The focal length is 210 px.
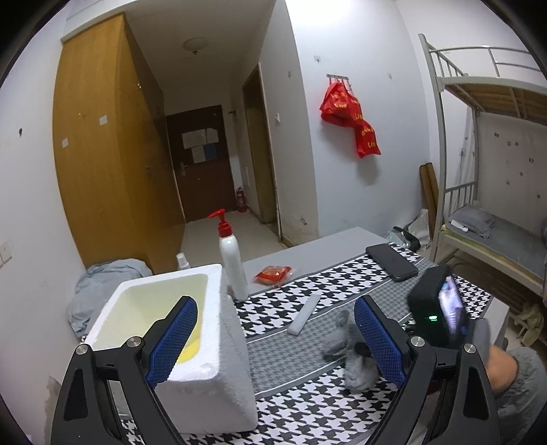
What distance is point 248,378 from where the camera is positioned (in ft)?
0.762

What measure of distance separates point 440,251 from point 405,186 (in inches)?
28.66

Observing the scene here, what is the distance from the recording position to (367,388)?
0.220 m

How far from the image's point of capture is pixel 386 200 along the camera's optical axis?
5.687ft

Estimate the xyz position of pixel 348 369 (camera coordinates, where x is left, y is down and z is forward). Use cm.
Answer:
(-10.0, 17.9, 23.4)

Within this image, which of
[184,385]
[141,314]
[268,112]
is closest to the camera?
[184,385]

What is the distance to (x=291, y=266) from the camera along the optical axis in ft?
1.826

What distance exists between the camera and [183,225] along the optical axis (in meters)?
3.456

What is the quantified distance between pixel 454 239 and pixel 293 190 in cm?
139.8

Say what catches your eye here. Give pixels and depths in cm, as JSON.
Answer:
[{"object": "box", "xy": [205, 370], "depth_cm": 12.9}]

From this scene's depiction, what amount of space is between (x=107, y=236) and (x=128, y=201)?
0.311 metres

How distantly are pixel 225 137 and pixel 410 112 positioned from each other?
3069 millimetres

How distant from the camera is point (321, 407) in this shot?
210 mm

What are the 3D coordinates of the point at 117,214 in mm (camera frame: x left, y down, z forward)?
(1067, -163, 1125)

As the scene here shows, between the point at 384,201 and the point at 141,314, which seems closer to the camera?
the point at 141,314

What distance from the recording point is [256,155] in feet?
8.924

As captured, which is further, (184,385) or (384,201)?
(384,201)

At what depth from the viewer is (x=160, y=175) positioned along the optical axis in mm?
2282
